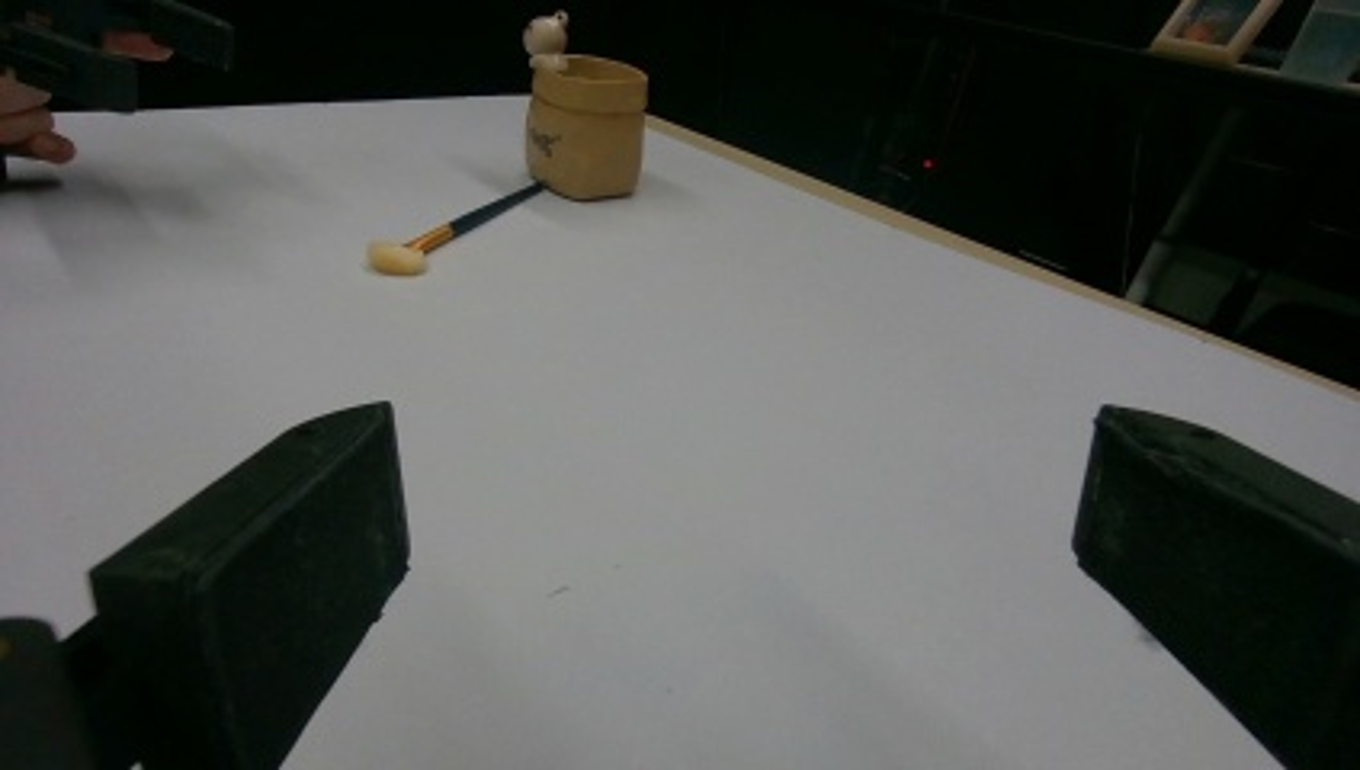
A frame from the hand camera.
Q1. Across, is the tan round holder bigger than 18 cm? Return a boolean.
A1. false

Q2. What's the camera's distance to the tan round holder? Measure in cm. Round it.
A2. 42 cm

